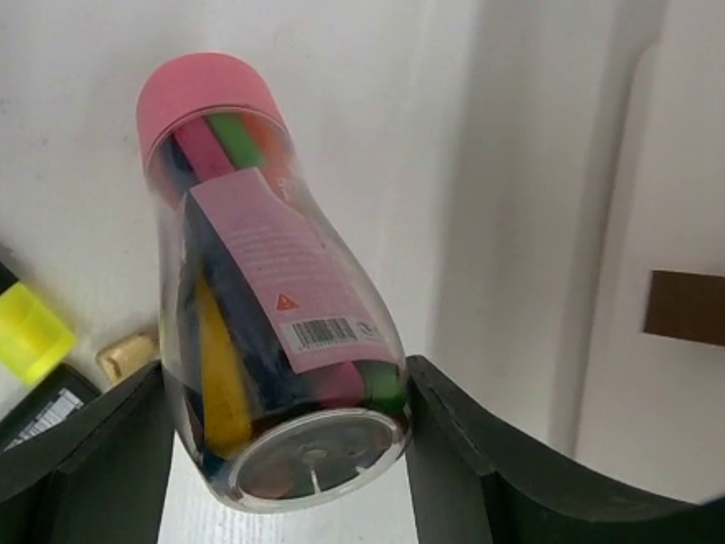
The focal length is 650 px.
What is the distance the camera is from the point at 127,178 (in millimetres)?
254

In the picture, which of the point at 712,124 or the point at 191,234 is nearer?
the point at 191,234

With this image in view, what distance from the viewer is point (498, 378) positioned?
0.316 meters

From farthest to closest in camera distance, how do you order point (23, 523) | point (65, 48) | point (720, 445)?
point (65, 48) > point (720, 445) > point (23, 523)

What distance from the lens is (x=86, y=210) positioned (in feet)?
0.818

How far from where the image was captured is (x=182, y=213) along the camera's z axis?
14.4 cm

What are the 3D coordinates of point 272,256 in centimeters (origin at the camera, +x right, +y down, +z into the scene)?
(-1.8, -0.3, 12.9)

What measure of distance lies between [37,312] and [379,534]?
0.593 ft

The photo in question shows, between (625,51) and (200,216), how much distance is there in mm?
269

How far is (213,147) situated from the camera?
0.153 metres

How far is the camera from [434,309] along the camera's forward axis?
0.994 feet

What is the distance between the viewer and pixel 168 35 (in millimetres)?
257

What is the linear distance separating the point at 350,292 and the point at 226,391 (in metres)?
0.031

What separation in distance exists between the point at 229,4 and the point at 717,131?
185 mm

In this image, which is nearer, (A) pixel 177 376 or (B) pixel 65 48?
(A) pixel 177 376

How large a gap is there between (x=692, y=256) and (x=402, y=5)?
0.531 feet

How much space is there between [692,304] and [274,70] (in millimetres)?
179

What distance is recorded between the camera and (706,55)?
0.722ft

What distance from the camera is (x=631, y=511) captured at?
64 mm

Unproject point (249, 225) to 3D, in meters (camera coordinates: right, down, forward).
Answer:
(-0.024, -0.010, 0.135)

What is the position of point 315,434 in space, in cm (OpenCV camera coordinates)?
(-0.8, 2.9, 11.4)

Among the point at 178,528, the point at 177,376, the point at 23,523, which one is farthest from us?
the point at 178,528

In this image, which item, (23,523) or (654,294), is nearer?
(23,523)
